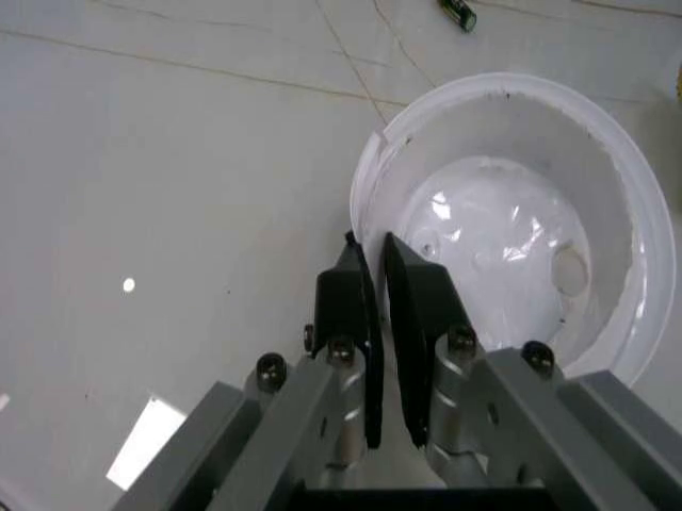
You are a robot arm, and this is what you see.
farther from camera: the surface at (633,118) than the surface at (280,251)? Return a boolean.
True
As seen in the photo, which lies farther from the camera: the surface at (192,250) or the surface at (317,127)?
The surface at (317,127)
For the log: distance between the surface at (282,55) and the surface at (471,174)? No need to be exact. Spell it out.
One hundred seventeen millimetres
